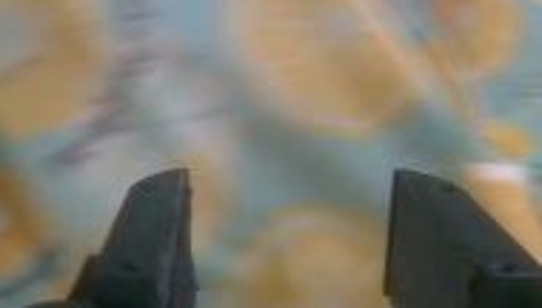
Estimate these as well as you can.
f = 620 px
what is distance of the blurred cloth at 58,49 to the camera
20.5 cm.
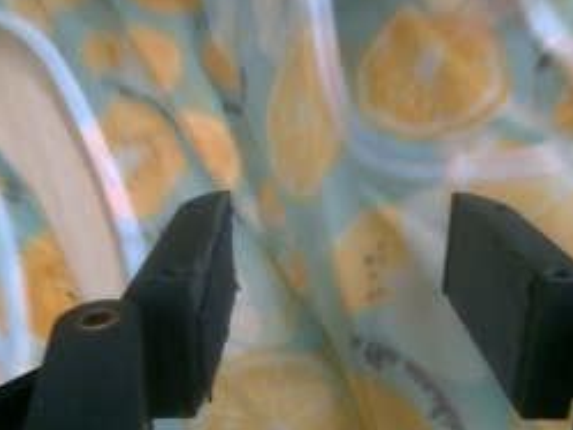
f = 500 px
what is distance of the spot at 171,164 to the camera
19.4 cm.
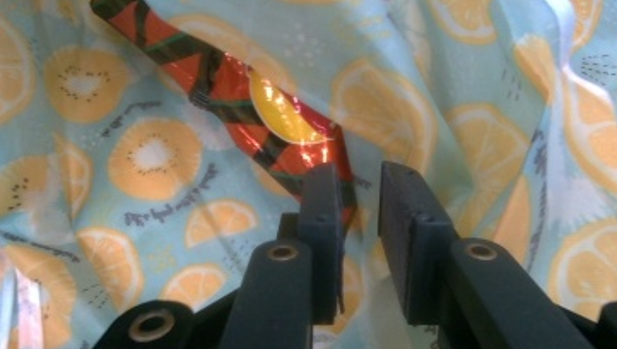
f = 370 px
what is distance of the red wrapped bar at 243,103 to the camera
14.2 cm.
